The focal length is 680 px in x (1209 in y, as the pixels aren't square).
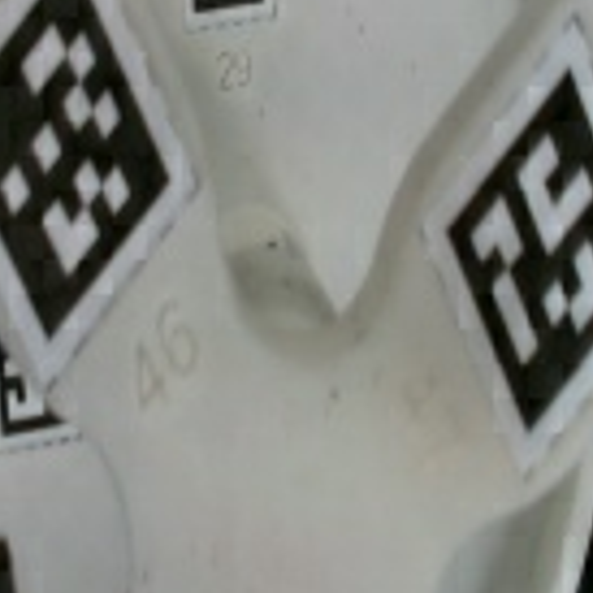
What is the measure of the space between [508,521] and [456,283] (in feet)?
0.438

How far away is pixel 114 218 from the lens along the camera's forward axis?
85 millimetres

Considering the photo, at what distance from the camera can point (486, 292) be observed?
93mm

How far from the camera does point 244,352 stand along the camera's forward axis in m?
0.090

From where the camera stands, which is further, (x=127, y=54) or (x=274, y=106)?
(x=274, y=106)

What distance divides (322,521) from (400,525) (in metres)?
0.011

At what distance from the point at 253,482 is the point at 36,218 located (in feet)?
0.112

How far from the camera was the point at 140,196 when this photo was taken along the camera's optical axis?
0.085 m

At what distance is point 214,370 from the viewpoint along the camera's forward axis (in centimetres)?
9.0

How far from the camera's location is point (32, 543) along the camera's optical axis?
200 millimetres

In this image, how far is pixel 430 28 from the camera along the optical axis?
0.198 metres

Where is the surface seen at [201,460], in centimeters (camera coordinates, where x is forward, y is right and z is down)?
(9.1, -1.3, 1.2)

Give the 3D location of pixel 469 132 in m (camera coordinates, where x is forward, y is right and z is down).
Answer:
(0.092, 0.023, -0.012)

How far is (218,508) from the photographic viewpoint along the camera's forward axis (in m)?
0.092

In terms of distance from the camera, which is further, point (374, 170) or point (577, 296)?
point (374, 170)

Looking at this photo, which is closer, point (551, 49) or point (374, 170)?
point (551, 49)

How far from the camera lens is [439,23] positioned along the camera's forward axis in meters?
0.198

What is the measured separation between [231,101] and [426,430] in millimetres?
115

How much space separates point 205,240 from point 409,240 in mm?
27

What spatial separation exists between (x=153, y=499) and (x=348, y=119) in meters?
0.122

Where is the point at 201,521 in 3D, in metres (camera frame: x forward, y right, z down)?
(0.092, -0.013, 0.017)
